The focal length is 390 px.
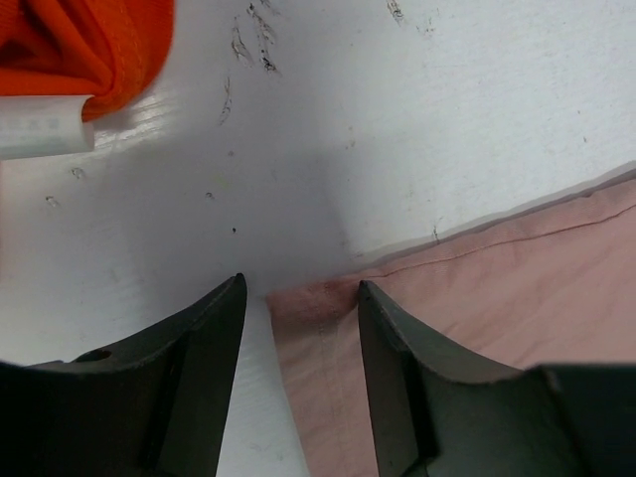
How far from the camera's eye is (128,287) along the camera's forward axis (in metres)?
0.140

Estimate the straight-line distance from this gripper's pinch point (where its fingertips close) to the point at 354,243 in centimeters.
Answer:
2.9

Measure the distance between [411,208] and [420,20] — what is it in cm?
6.9

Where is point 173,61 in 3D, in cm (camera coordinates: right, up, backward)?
(-4.4, 5.5, -11.9)

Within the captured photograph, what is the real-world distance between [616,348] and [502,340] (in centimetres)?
9.1

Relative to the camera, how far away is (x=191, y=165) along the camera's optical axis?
13.1 centimetres

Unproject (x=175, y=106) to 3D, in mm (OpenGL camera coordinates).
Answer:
(-45, 43, -124)

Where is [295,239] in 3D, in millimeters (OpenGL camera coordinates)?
(-8, 0, -152)

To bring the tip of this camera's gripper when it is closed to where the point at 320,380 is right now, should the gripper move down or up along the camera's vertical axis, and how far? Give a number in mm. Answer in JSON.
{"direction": "down", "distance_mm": 47}

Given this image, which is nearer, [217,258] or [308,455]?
[217,258]

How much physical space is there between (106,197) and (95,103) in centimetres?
4.2

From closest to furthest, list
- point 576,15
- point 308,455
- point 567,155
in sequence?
point 576,15, point 567,155, point 308,455

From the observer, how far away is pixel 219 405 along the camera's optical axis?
112 mm

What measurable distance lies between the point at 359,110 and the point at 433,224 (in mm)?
59

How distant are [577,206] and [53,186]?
217 millimetres

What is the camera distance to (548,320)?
0.684ft

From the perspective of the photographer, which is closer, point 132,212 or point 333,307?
point 132,212

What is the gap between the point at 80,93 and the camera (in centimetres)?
9.1

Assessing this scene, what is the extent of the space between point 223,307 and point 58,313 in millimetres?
69

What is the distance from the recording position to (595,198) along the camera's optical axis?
184 mm

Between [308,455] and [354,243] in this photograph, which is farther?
[308,455]

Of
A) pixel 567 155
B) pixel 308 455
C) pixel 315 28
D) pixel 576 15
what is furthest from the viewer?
pixel 308 455

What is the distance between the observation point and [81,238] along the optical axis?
0.130m

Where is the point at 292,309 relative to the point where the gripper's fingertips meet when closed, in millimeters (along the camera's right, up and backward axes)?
(-4, -11, -13)

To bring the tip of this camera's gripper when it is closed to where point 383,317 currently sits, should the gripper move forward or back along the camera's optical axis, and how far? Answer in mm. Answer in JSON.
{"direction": "back", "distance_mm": 46}

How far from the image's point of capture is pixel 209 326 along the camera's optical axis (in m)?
0.100

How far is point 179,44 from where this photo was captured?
4.63 inches
